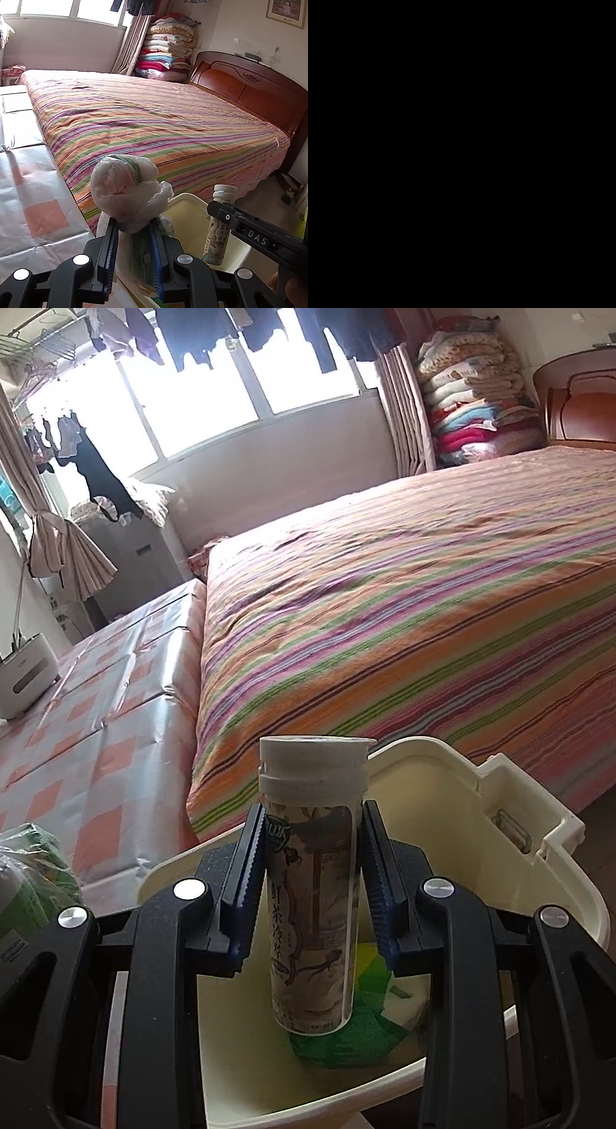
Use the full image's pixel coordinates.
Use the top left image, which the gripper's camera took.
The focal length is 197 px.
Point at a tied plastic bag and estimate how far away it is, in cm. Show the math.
Location: (125, 192)
Edge pixels: (101, 210), (156, 166)
Apparent size = √((156 − 101)² + (210 − 166)²) = 70 px
True size ≈ 4.3 cm
Depth = focal length × true size / apparent size = 197 × 4.3 / 70 = 12.1 cm
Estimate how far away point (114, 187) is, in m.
0.112
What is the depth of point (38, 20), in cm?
173.6
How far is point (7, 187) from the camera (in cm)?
28.0
